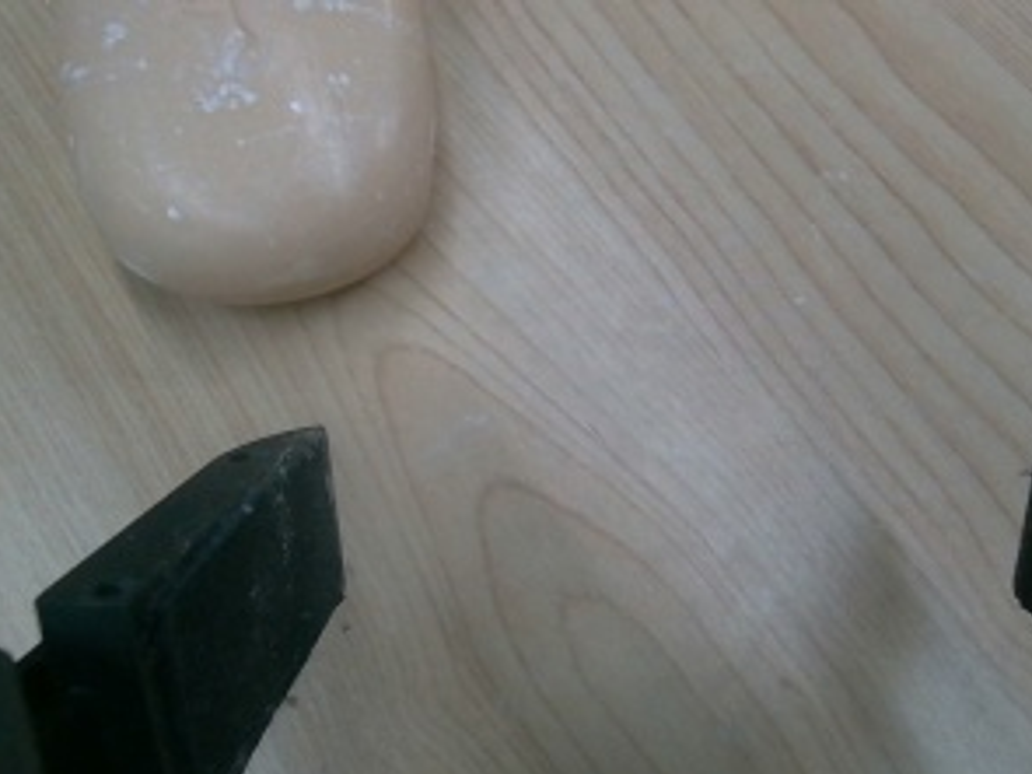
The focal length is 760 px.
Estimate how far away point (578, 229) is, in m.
0.136
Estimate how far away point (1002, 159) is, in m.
0.144
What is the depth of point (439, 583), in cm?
11.7
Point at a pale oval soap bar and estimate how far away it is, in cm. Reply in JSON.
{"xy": [250, 103], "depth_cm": 11.1}
